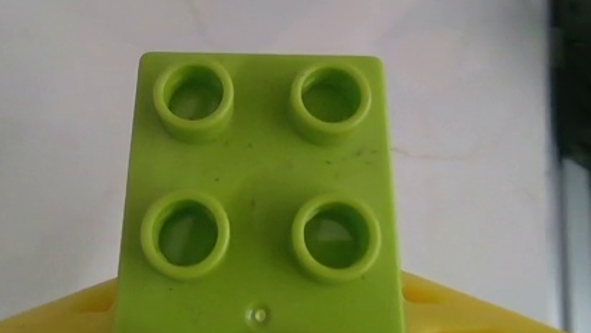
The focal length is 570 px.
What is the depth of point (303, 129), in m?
0.066
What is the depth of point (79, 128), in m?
0.248
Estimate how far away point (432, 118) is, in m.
0.351
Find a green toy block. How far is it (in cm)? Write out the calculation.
Position in the image: (257, 326)
Edges: (122, 245), (396, 245)
Size in pixels = 396 - 122 = 274 px
Actual size ≈ 3.0 cm
Depth = focal length · actual size / size in pixels = 570 · 3.0 / 274 = 6.2 cm
